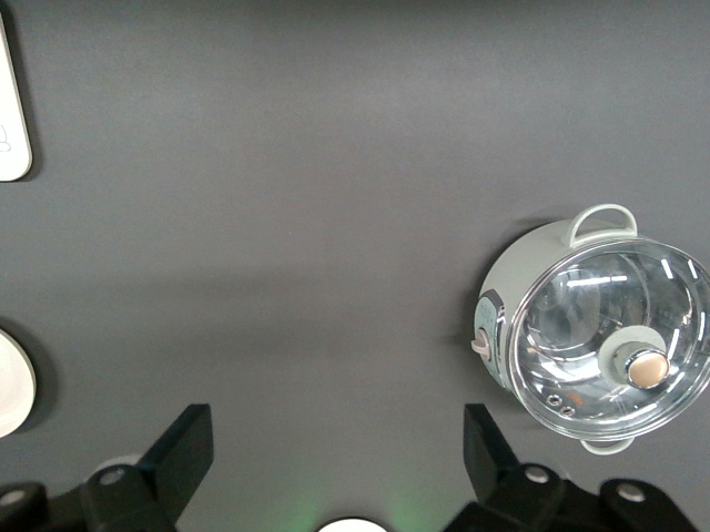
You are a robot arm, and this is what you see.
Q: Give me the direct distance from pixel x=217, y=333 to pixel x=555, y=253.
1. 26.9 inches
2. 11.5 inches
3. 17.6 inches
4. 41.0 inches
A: 3. 17.6 inches
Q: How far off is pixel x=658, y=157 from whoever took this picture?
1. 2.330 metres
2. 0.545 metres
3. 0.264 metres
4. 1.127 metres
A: 2. 0.545 metres
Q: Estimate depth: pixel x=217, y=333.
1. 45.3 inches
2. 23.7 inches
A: 2. 23.7 inches
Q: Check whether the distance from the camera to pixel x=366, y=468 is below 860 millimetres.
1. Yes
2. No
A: 1. Yes
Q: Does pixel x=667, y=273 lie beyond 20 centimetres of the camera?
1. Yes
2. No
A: 1. Yes
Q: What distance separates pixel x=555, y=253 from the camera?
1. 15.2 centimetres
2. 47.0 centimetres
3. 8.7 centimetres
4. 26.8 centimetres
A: 2. 47.0 centimetres
